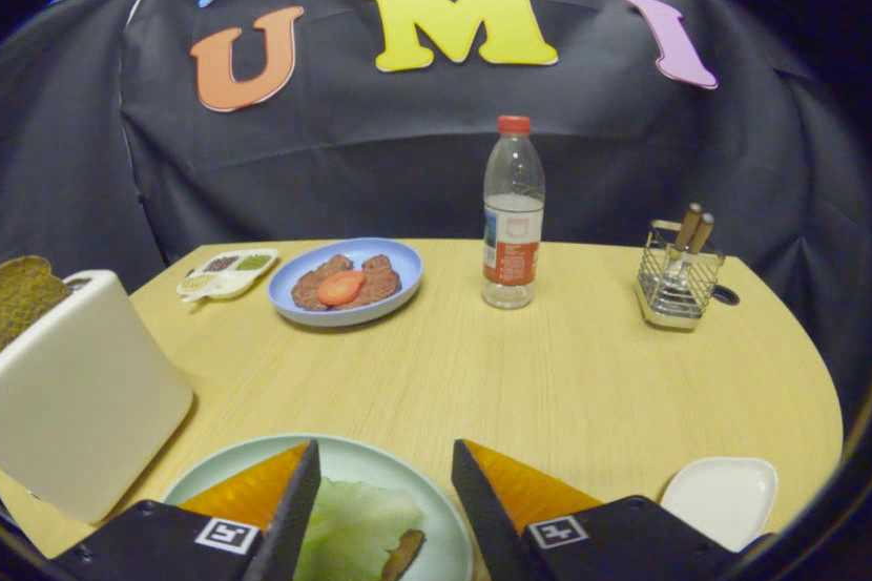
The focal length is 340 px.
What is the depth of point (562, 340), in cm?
30.9
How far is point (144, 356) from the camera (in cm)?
21.9
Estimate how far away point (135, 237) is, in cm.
75.5
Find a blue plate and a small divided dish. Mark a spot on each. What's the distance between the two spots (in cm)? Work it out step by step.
Blue plate: pixel (357, 249), depth ≈ 52.7 cm
Small divided dish: pixel (222, 278), depth ≈ 51.0 cm
Gap across the image ≈ 23.1 cm
Depth gap = 52.7 − 51.0 = 1.7 cm
Total distance = √(gap across the image² + depth gap²) = √(23.1² + 1.7²) = 23.2 cm
